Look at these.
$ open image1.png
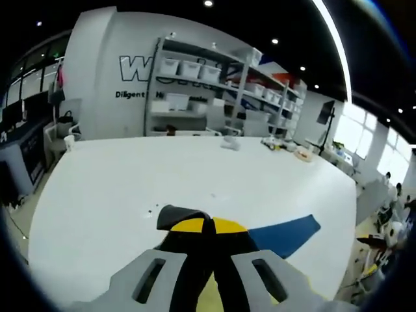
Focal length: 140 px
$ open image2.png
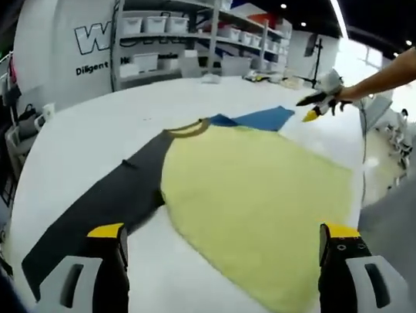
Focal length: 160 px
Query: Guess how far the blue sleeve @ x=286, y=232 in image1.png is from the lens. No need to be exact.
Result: 1 ft.
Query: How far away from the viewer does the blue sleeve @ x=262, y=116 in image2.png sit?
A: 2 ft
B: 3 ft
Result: A: 2 ft
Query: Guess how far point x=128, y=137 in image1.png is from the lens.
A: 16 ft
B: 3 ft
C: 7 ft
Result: C: 7 ft
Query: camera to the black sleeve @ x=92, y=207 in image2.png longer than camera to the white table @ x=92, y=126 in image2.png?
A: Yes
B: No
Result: B: No
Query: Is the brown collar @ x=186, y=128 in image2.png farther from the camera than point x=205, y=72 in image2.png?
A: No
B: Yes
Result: A: No
